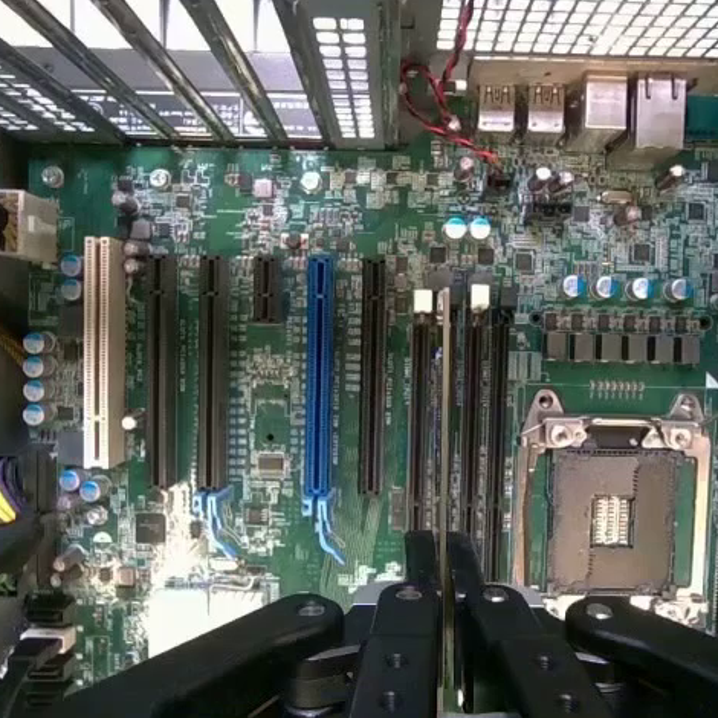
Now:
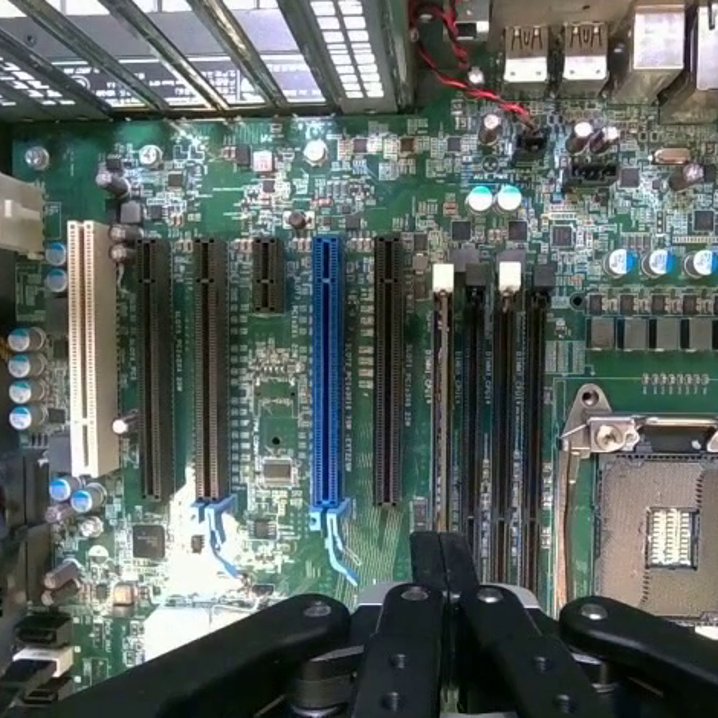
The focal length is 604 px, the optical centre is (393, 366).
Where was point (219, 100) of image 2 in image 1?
[225, 131]
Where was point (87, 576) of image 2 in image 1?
[91, 561]
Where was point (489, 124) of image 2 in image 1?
[464, 165]
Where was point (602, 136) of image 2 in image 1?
[559, 179]
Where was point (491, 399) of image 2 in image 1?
[461, 401]
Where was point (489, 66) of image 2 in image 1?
[464, 113]
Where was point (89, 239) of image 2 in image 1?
[105, 253]
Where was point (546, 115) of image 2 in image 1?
[511, 158]
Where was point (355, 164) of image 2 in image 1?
[345, 193]
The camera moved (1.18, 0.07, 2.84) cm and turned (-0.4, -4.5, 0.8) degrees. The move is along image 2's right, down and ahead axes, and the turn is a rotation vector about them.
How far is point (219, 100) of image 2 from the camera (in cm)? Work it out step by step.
In image 1: (225, 131)
Lens distortion: small
With the camera's turn undone = (225, 131) rotated by (0.4, 4.5, -0.8) degrees = (272, 133)
Shift in x = 272 - 219 = 53 px
Pixels from centre = 272 - 393 = -121 px
Depth = (focal length * move right - pixels from centre * move ahead) / shift = (604 * 1.18 - (-121) * 2.84) / 53 = (712.72 - (-343.64)) / 53 = 1056.36 / 53 = 19.9 cm
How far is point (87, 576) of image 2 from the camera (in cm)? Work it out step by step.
In image 1: (91, 561)
Lens distortion: small
With the camera's turn undone = (91, 561) rotated by (0.4, 4.5, -0.8) degrees = (151, 553)
Shift in x = 151 - 87 = 64 px
Pixels from centre = 151 - 393 = -242 px
Depth = (focal length * move right - pixels from centre * move ahead) / shift = (604 * 1.18 - (-242) * 2.84) / 64 = (712.72 - (-687.28)) / 64 = 1400 / 64 = 21.9 cm
